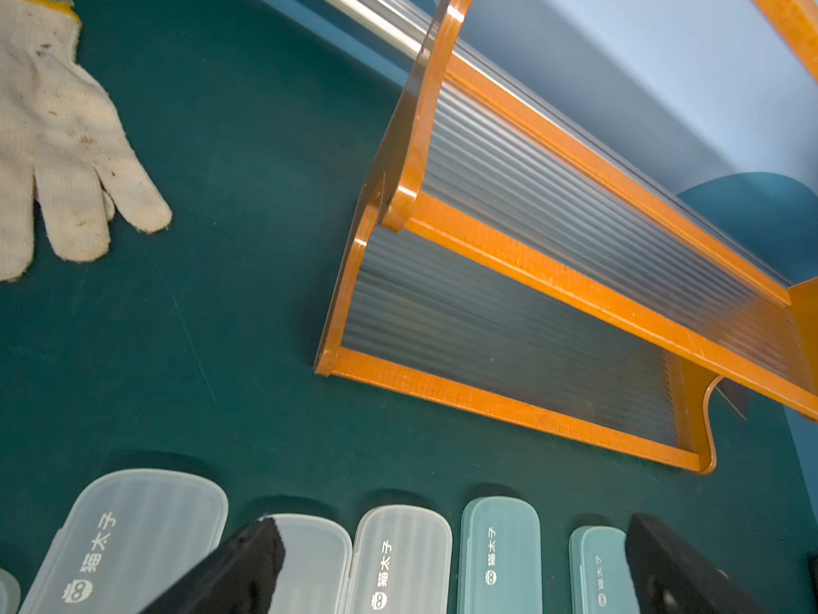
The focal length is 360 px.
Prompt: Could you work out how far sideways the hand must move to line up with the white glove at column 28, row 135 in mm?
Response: 274 mm to the left, more or less.

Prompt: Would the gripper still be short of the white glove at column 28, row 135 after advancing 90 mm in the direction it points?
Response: Yes

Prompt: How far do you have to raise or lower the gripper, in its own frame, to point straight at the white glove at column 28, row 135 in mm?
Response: Just 81 mm up.

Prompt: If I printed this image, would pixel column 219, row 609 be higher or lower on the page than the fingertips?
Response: Pixel column 219, row 609 is lower in the image.

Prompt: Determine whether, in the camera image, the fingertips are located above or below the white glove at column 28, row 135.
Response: In the camera image, the fingertips are below the white glove at column 28, row 135.

